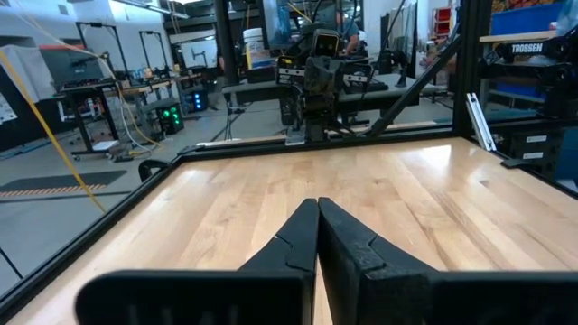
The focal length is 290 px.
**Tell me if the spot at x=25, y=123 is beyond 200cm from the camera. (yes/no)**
yes

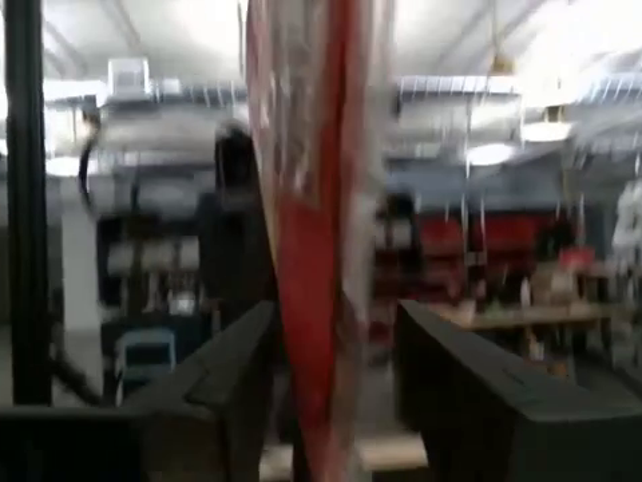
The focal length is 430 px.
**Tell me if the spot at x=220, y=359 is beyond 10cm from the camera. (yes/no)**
no

